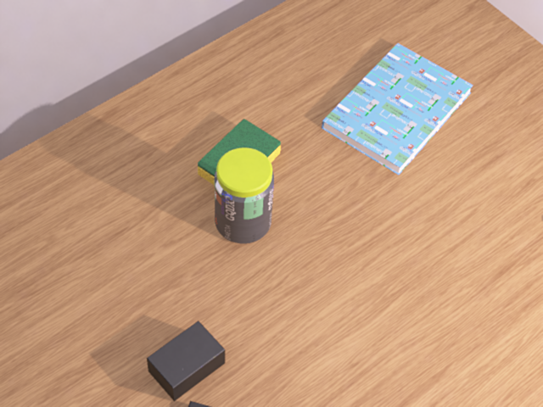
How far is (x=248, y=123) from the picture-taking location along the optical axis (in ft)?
4.918

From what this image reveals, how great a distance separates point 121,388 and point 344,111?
0.519 meters

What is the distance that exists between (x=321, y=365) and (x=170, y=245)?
0.858 ft

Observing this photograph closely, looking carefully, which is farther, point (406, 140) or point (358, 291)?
point (406, 140)

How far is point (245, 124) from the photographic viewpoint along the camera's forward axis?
4.915ft

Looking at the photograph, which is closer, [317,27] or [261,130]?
[261,130]

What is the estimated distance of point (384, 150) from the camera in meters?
1.492

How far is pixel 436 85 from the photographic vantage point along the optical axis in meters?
1.566

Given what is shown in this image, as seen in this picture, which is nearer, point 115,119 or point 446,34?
point 115,119

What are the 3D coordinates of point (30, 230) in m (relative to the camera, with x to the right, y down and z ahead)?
(-0.321, 0.036, 1.415)

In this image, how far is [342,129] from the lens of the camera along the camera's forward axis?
4.958ft

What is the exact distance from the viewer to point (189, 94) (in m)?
1.561

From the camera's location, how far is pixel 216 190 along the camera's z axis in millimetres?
1346

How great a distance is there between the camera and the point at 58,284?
1369 millimetres

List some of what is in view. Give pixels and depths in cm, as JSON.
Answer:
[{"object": "jar", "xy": [243, 195], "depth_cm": 132.2}]

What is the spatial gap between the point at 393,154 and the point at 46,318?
1.721ft

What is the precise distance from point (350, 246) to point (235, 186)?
19.8 cm

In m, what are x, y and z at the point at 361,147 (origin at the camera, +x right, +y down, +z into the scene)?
(0.127, -0.079, 1.508)
